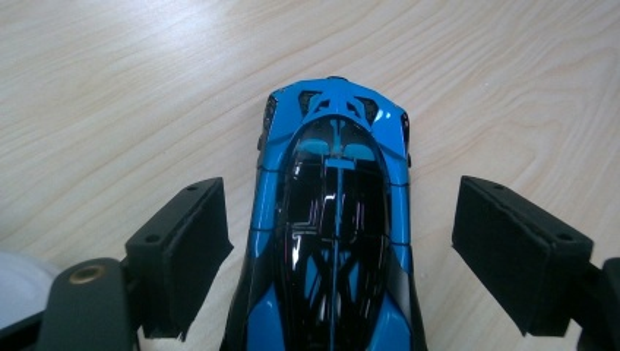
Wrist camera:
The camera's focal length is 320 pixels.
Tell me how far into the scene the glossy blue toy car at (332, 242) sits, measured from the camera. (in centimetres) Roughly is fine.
11

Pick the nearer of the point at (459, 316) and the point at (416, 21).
point at (459, 316)

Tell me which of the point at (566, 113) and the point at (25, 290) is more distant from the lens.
point at (566, 113)

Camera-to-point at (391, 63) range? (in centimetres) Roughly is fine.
20

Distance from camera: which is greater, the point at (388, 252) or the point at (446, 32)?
point at (446, 32)

